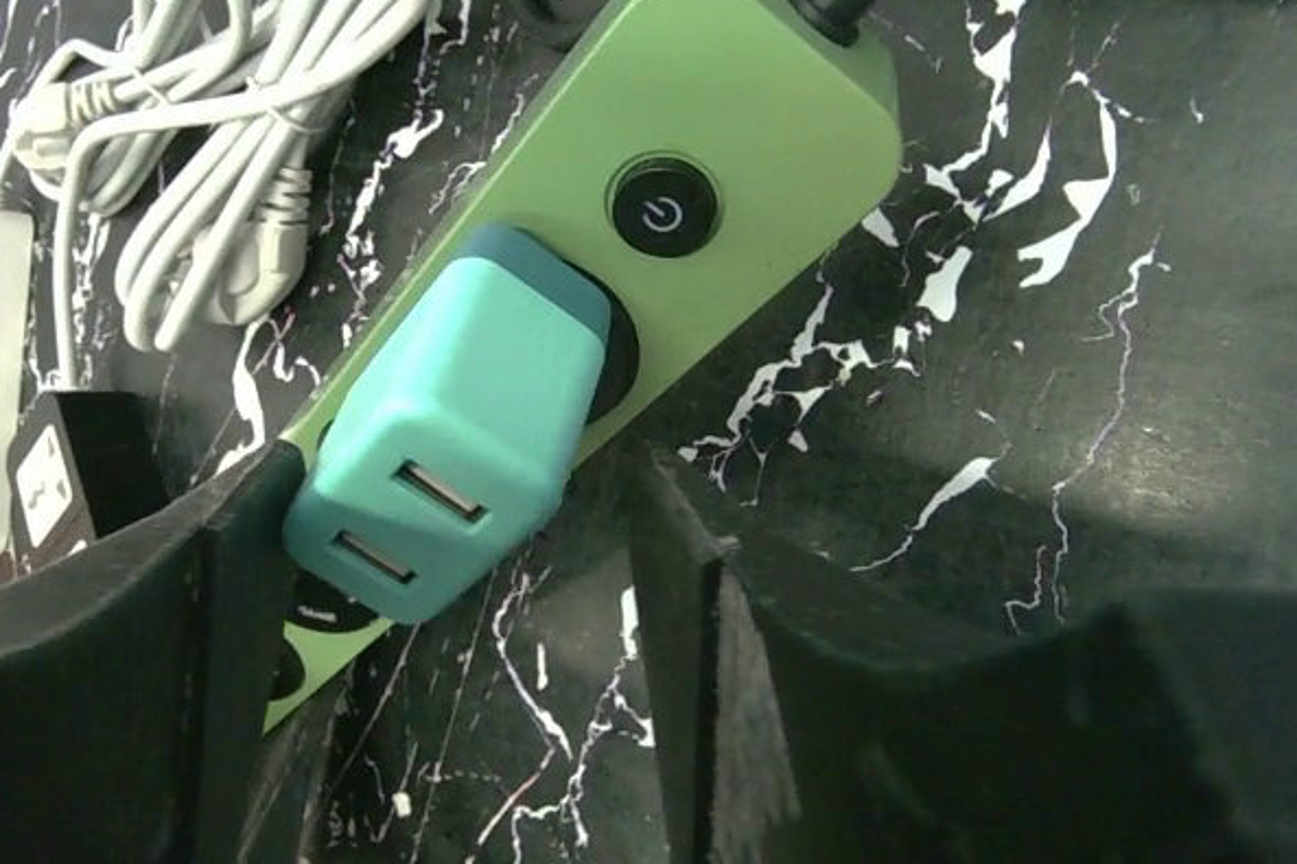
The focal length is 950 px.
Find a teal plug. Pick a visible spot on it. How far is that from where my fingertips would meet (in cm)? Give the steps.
Where the fingertips would meet: at (460, 461), depth ~ 14.9 cm
Teal plug: at (466, 394), depth ~ 11.8 cm
Ahead = object depth - fingertip depth = 11.8 - 14.9 = -3.1 cm
Right of the fingertips ~ 0.2 cm
Down from the fingertips ~ -1.2 cm
Total distance = sqrt(ahead**2 + right**2 + down**2) = sqrt((-3.1)**2 + 0.2**2 + (-1.2)**2) = 3.3 cm
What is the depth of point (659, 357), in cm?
15.1
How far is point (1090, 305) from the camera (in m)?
0.167
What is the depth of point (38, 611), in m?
0.080
